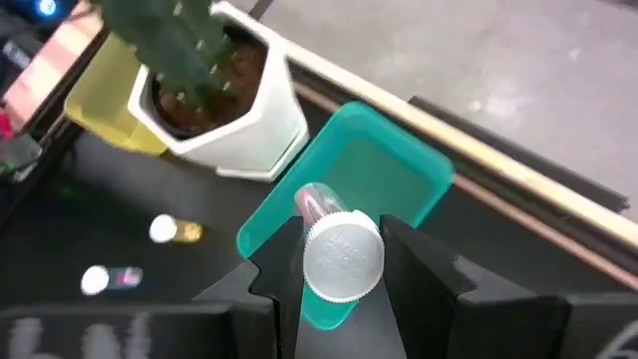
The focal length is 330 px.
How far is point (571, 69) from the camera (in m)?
1.04
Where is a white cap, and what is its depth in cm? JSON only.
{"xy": [344, 253], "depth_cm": 9.8}
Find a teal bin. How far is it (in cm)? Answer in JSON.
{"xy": [389, 175], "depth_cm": 34.6}
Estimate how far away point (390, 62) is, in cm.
118.5
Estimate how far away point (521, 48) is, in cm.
108.7
